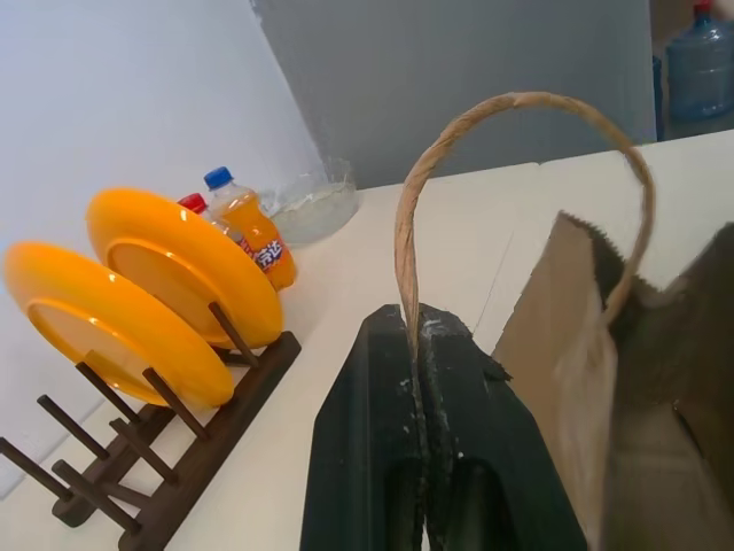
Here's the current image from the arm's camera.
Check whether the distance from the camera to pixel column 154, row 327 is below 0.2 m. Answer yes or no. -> No
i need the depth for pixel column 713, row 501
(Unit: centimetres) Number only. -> 19.9
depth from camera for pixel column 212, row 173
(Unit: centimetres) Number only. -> 48.5
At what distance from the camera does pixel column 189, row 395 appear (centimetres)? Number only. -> 33.7
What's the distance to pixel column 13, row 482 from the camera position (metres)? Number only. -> 0.423
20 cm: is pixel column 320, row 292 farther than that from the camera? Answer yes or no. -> Yes
